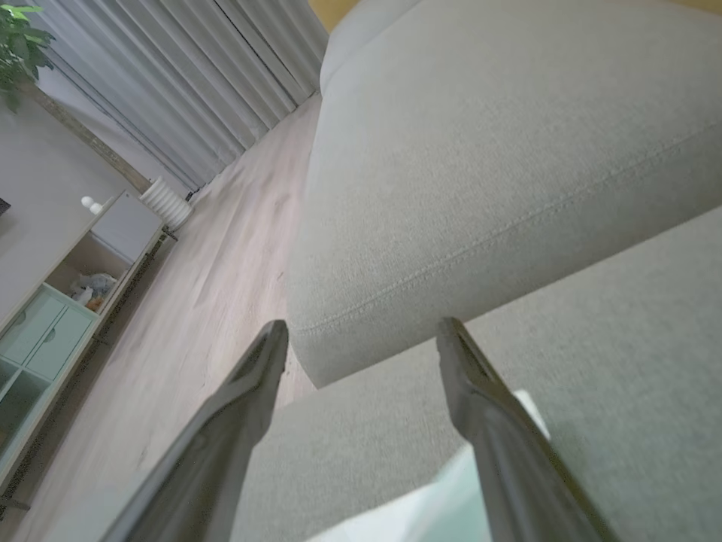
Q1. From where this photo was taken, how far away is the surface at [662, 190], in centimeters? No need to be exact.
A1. About 29 centimeters.

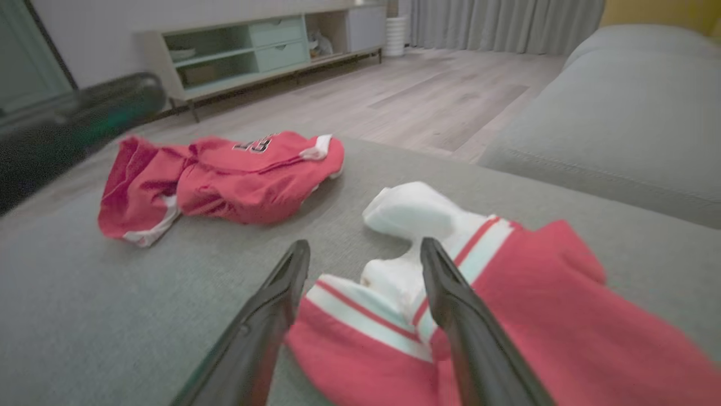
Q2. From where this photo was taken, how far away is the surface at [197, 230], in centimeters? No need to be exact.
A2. About 25 centimeters.

